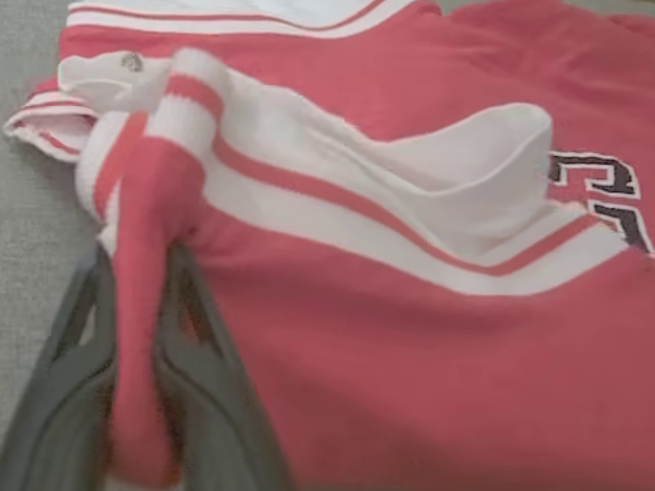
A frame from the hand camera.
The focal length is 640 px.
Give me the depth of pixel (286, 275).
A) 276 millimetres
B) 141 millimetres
B)

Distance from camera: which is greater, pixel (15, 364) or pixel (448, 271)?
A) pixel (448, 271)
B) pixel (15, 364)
A)

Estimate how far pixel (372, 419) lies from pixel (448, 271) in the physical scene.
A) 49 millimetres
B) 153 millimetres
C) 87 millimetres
A)

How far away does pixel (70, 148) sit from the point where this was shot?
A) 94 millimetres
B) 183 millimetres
B)

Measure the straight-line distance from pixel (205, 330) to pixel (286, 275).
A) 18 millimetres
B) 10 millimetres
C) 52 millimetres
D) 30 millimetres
C)

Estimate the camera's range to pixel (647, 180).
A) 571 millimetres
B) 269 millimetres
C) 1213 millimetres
B)

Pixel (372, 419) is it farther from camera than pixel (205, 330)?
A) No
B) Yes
B)

